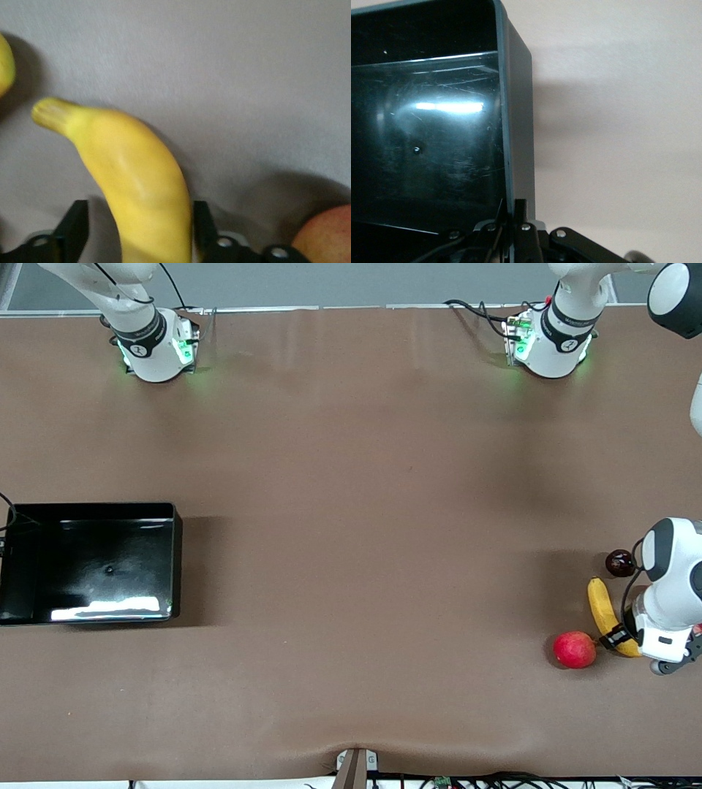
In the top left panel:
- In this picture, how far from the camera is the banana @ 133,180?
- around 5.0 inches
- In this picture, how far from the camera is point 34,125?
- around 6.3 inches
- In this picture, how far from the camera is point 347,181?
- around 6.5 inches
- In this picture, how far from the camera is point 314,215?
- around 6.6 inches
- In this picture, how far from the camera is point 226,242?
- around 4.7 inches
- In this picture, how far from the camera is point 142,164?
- around 5.1 inches
